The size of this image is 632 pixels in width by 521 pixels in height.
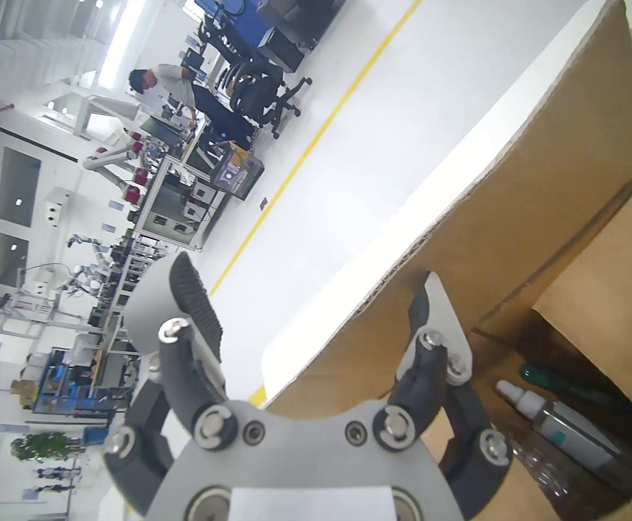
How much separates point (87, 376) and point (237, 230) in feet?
15.402

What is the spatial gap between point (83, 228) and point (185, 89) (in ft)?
15.362

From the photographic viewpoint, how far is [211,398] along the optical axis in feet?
0.216

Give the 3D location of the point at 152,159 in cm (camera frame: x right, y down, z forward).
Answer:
(-219.5, -135.6, 308.0)

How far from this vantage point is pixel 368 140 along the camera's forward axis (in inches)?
60.84

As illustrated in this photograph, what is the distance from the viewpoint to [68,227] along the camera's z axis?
15.909 feet

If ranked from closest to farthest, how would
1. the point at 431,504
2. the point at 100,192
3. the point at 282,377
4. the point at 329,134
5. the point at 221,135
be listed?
the point at 431,504 < the point at 282,377 < the point at 329,134 < the point at 221,135 < the point at 100,192

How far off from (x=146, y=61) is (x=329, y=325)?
6697 mm

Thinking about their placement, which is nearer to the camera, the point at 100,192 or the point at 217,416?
the point at 217,416

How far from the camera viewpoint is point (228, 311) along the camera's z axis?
88.03 inches

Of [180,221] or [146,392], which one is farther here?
[180,221]

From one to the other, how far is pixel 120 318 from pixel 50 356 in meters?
2.022

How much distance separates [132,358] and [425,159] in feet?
19.320

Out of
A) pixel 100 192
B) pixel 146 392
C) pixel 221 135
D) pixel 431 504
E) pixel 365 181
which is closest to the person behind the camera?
pixel 431 504

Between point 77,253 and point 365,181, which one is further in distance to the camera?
point 77,253

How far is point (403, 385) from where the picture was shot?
73 millimetres

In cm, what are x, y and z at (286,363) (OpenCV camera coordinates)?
(-7.0, 24.6, 56.4)

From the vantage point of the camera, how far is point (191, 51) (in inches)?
149.81

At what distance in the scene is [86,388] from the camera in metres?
4.319

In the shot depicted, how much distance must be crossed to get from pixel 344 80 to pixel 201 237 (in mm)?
2798

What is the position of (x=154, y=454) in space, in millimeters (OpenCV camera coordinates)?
(-48, 58, 65)

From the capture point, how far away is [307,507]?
0.048 metres

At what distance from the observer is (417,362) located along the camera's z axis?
79 millimetres
